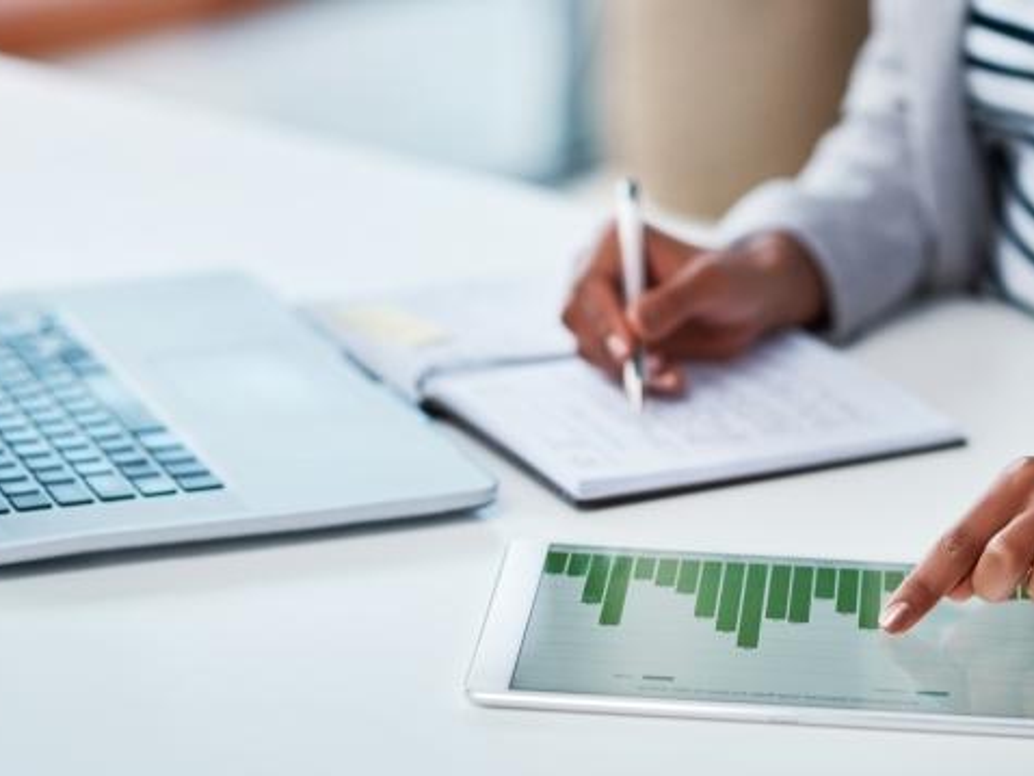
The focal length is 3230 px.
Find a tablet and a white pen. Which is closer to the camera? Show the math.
Tablet: pixel (777, 645), depth ≈ 116.4 cm
White pen: pixel (632, 277), depth ≈ 141.4 cm
Compare the depths: 116.4 < 141.4
Closer to the camera: tablet
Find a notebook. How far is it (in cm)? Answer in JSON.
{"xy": [598, 424], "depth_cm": 133.4}
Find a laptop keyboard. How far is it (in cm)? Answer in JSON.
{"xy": [44, 420], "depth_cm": 129.5}
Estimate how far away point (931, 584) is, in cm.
117.2
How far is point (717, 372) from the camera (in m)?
1.403
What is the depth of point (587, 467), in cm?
128.6
